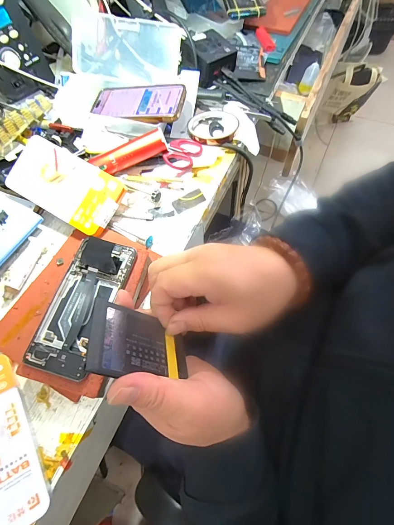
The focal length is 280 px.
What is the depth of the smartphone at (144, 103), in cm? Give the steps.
Edges: (93, 104), (183, 103)
Physical size across the line of sight ≈ 15.2 cm
Apparent size = √((183 - 93)² + (104 - 103)²) = 90 px
Depth = focal length · physical size / apparent size = 280 · 15.2 / 90 = 47.3 cm
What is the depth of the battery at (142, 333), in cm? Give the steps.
Edges: (86, 352), (184, 352)
Physical size across the line of sight ≈ 7.8 cm
Apparent size = 184 - 86 = 98 px
Depth = focal length · physical size / apparent size = 280 · 7.8 / 98 = 22.3 cm
